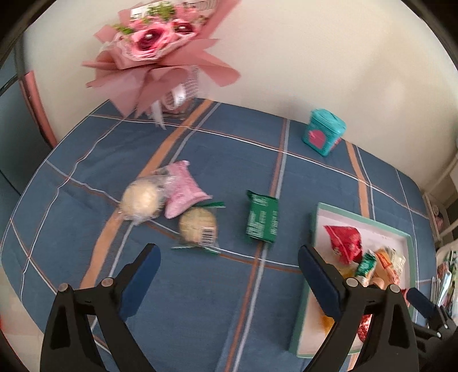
Prompt: How far is the pink packet seen at x=181, y=192 from me, looking through this camera? Tell me briefly.
Response: Measured from the camera, the pink packet seen at x=181, y=192 is 0.234 m away.

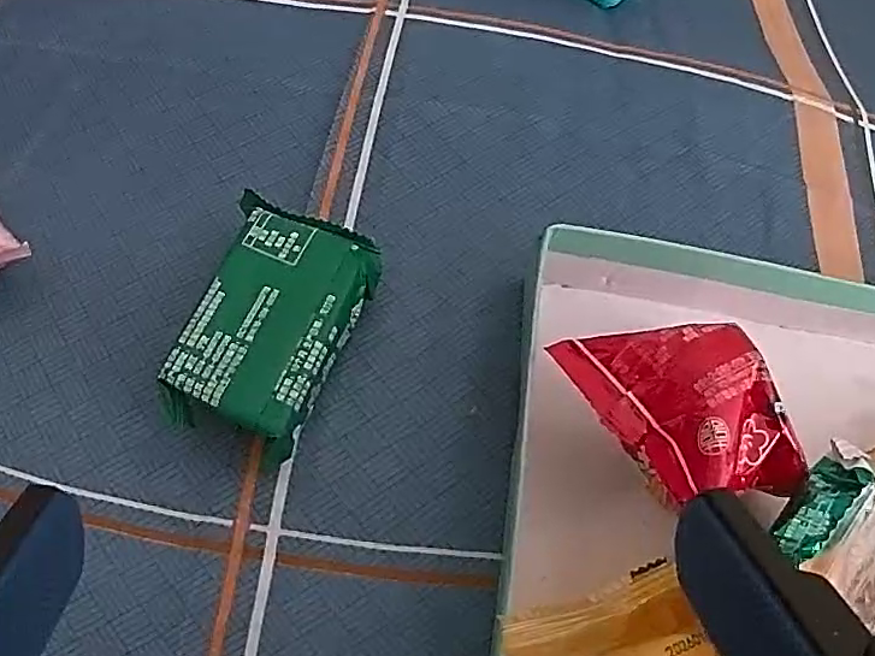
Prompt: How far is the plaid cloth from me, looking through this camera? Tell me briefly.
Response: Measured from the camera, the plaid cloth is 0.288 m away.

